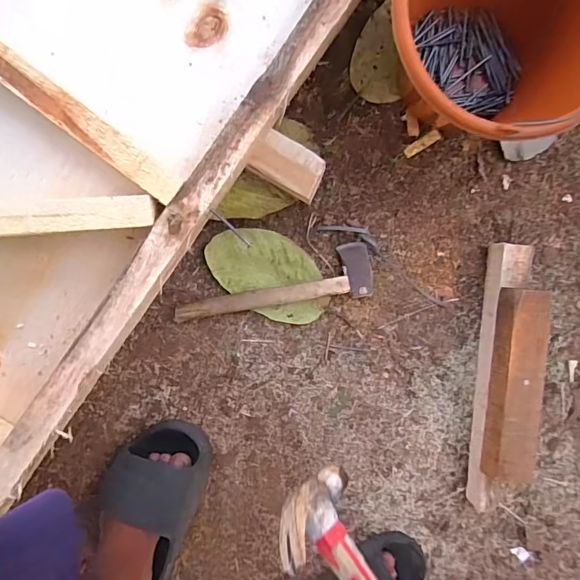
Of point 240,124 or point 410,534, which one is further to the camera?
point 410,534

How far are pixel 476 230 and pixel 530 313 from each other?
0.140m

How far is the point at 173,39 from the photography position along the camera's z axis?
53.2cm

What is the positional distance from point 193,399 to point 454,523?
42.4cm

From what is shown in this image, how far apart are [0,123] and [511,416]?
2.321ft

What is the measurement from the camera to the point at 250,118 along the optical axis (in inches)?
19.23

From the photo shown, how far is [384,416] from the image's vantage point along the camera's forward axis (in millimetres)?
625

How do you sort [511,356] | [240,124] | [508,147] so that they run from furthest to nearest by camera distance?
[508,147], [511,356], [240,124]

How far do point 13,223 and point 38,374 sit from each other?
188 mm

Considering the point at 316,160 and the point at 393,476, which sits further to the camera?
the point at 393,476

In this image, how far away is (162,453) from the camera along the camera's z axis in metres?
0.581

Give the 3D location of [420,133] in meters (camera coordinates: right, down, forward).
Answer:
(0.179, -0.214, 0.605)

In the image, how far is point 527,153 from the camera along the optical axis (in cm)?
61.1

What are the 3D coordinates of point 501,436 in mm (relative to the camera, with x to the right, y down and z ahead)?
(271, 188, 564)

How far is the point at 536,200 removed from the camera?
62.6cm

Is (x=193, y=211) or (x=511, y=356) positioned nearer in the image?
(x=193, y=211)

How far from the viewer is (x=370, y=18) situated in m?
0.576

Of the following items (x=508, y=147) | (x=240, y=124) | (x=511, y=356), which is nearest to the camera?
(x=240, y=124)

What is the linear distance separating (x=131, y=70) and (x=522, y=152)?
0.524 meters

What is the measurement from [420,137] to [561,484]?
557 mm

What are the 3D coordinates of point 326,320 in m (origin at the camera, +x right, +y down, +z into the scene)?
(0.051, 0.043, 0.614)

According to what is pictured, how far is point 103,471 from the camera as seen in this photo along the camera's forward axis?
0.600 meters

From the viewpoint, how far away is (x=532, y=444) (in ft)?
1.878
